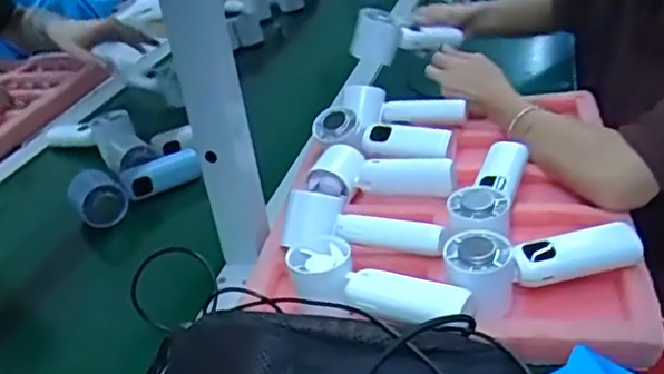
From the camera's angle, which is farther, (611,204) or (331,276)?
(611,204)

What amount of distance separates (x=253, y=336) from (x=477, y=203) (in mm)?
241

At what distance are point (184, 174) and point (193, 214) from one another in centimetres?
5.2

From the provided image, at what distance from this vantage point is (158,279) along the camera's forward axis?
0.586m

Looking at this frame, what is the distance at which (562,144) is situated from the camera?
694mm

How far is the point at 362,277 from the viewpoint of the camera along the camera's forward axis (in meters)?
0.558

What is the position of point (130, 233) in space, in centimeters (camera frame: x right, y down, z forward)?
(-24.5, 5.6, 83.1)

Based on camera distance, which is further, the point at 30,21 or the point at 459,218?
the point at 30,21

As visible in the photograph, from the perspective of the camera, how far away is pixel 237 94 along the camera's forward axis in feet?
1.967

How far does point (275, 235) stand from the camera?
2.093 ft

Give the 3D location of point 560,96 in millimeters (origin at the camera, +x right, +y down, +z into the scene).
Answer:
(279, -111, 832)

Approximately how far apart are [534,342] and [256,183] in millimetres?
295

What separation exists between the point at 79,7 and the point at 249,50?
0.374m

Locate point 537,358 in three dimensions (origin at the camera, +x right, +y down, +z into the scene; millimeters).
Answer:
(154, 129, 512)

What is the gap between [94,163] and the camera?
1014 mm

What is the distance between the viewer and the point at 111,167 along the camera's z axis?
886mm

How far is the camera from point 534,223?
0.644 metres

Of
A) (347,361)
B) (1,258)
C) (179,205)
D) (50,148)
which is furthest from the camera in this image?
(1,258)

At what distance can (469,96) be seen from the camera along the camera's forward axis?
31.47 inches

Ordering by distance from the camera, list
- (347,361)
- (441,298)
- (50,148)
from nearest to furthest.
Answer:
(347,361), (441,298), (50,148)

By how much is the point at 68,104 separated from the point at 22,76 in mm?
226

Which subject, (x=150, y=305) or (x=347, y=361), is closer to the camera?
(x=347, y=361)

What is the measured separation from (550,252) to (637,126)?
0.637ft
